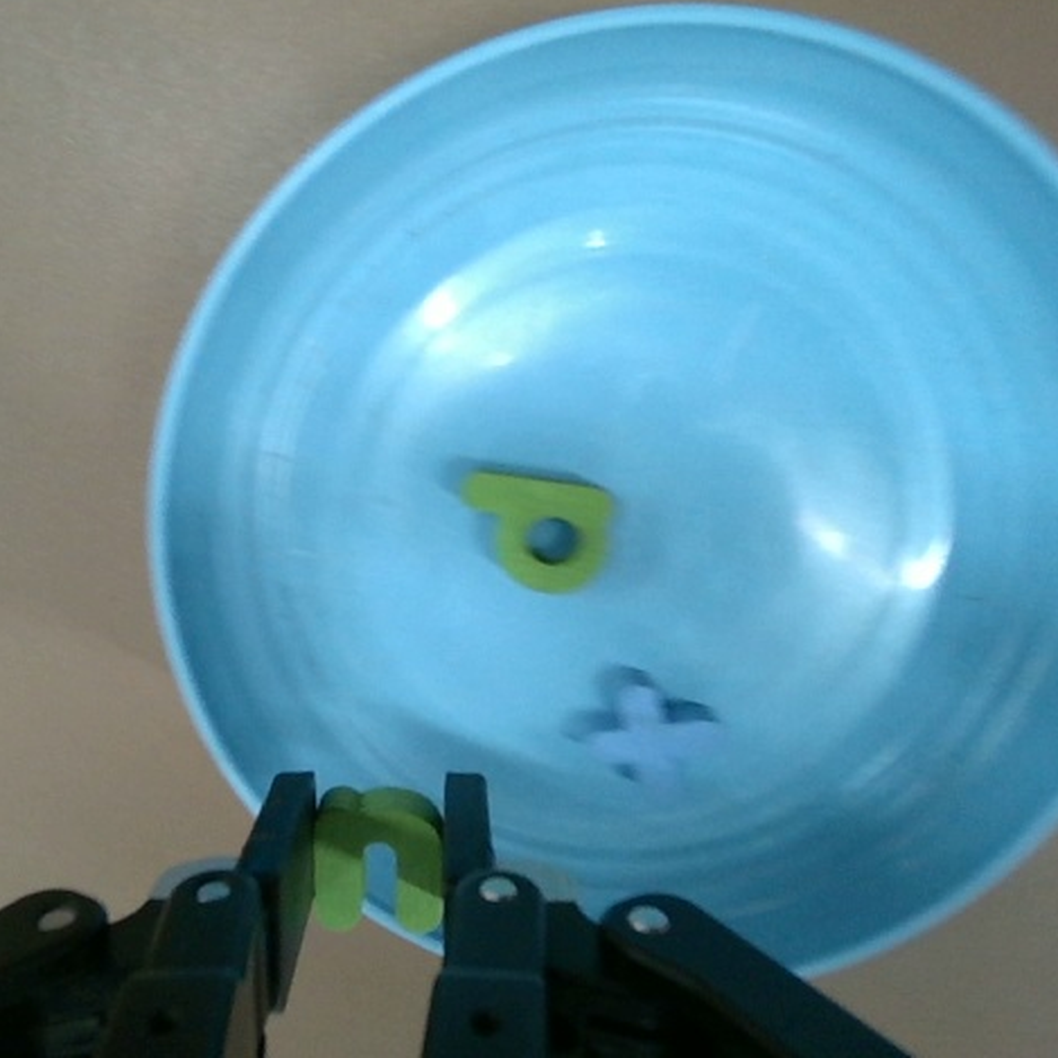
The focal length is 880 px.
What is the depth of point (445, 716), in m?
0.204
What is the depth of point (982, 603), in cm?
18.5
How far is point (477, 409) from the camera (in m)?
0.189
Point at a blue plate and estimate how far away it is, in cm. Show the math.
Position in the image: (732, 274)
Opposite edges: (560, 870), (802, 20)
Size in pixels = √((802 - 560)² + (870 - 20)²) = 884 px
Real size ≈ 18.0 cm
Depth = focal length · real size / size in pixels = 880 · 18.0 / 884 = 17.9 cm
